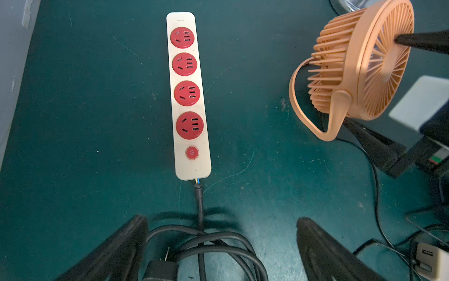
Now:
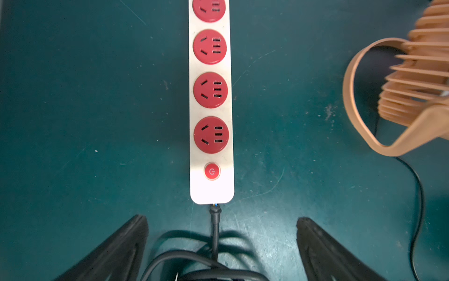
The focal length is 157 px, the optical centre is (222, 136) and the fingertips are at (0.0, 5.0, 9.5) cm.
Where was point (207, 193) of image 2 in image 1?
[189, 170]
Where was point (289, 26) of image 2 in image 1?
[244, 47]
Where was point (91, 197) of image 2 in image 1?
[92, 190]
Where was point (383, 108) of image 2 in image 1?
[315, 102]
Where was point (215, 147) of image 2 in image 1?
[193, 133]
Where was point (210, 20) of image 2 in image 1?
[183, 47]
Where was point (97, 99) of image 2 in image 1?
[99, 111]
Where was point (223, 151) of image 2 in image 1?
[199, 136]
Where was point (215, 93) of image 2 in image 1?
[191, 94]
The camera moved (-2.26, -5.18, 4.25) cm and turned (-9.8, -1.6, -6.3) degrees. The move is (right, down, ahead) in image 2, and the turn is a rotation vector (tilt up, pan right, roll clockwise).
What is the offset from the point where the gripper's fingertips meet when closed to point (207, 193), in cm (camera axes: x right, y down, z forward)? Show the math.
Same point in image 1: (189, 170)
Lens distortion: small
Corrected for the turn = (189, 170) rotated by (9.8, 1.6, 6.3) degrees = (192, 139)
Parallax in y = 139 − 193 = -54 px
Pixels from centre = 139 − 136 = 3 px
Depth = (focal length × move down − pixels from centre × move ahead) / parallax = (157 × (-5.18) − 3 × 4.25) / (-54) = (-813.26 − 12.75) / (-54) = -826.01 / (-54) = 15.3 cm
Right of the camera ≈ -1.4 cm
Down from the camera ≈ 5.2 cm
Offset = (right, down, depth) − fingertips = (-1.4, 5.2, 15.3) − (0.0, 5.0, 9.5) = (-1.4, 0.2, 5.8) cm
Would closing now pinch that exact spot? no
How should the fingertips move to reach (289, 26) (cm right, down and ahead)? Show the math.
Same point in image 1: (244, 47)
Lens distortion: small
Corrected for the turn = (244, 47) rotated by (9.8, 1.6, 6.3) degrees = (264, 10)
Parallax in x = 264 − 289 = -25 px
Pixels from centre = 264 − 222 = 42 px
Depth = (focal length × move right − pixels from centre × move ahead) / parallax = (157 × (-2.26) − 42 × 4.25) / (-25) = (-354.82 − 178.5) / (-25) = -533.32 / (-25) = 21.3 cm
Right of the camera ≈ 9.1 cm
Down from the camera ≈ -14.0 cm
Offset = (right, down, depth) − fingertips = (9.1, -14.0, 21.3) − (0.0, 5.0, 9.5) = (9.1, -19.0, 11.8) cm
Would closing now pinch that exact spot? no
